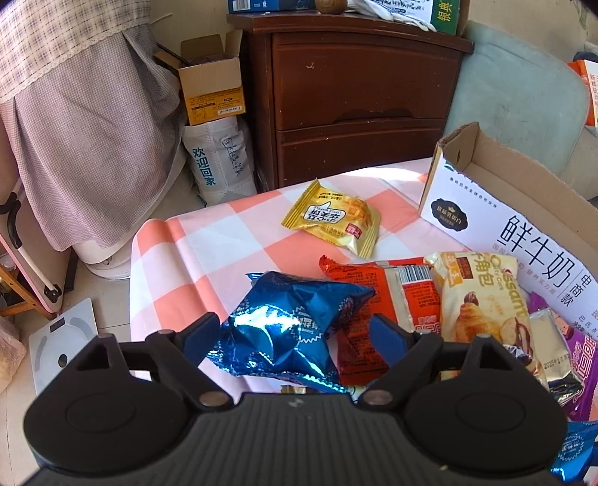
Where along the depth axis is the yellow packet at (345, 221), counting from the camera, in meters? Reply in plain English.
The yellow packet at (345, 221) has a depth from the camera of 0.25m.
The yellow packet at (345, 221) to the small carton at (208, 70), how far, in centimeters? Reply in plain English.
Going straight from the yellow packet at (345, 221) to the small carton at (208, 70) covers 45cm.
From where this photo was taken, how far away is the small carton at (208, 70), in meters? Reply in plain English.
In camera coordinates, the small carton at (208, 70) has a depth of 0.45m.
